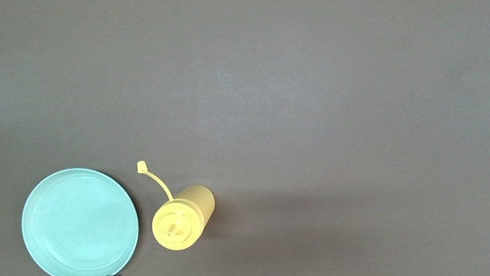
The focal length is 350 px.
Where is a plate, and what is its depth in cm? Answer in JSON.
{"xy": [80, 228], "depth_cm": 60.1}
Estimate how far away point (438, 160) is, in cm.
58.7
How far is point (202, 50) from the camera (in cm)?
58.3
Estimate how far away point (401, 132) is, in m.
0.58
